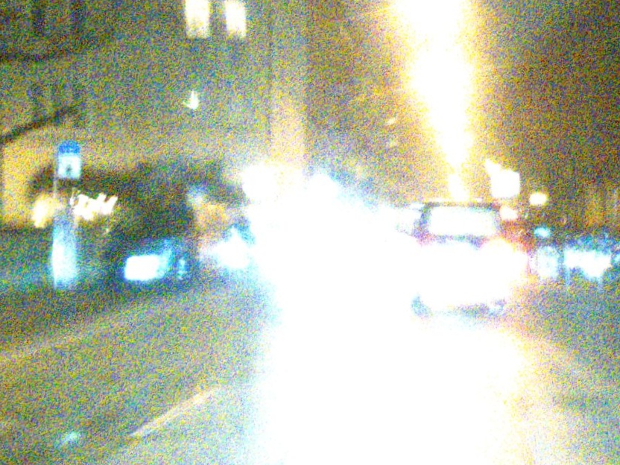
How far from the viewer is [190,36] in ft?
167

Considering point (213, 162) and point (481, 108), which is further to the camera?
point (213, 162)

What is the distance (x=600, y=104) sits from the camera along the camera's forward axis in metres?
44.1

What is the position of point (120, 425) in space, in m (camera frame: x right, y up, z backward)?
(-1.41, -1.38, -9.28)

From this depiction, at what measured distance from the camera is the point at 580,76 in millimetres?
44238

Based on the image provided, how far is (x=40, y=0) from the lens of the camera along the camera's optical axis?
5251 centimetres

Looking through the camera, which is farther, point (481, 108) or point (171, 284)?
point (481, 108)

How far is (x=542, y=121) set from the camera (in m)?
35.4

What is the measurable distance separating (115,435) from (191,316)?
1147 centimetres

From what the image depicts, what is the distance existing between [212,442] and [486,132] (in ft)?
92.1

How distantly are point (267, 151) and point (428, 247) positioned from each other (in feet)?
103

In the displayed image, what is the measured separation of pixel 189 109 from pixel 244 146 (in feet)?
8.92

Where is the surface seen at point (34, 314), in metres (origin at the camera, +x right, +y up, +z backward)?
(-4.54, -1.31, -20.79)

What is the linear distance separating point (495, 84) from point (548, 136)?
221 cm

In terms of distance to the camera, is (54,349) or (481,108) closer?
(54,349)

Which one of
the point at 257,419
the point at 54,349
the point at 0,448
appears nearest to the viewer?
the point at 0,448

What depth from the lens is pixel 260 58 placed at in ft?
170

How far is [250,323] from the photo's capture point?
18804 millimetres

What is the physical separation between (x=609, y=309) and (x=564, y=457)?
2270 centimetres

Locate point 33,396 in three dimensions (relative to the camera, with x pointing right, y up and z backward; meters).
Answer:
(-2.49, -1.43, -11.39)

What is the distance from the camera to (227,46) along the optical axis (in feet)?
168

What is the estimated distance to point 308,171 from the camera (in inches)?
2807

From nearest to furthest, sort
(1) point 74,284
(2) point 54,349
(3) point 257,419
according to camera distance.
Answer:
(3) point 257,419
(2) point 54,349
(1) point 74,284
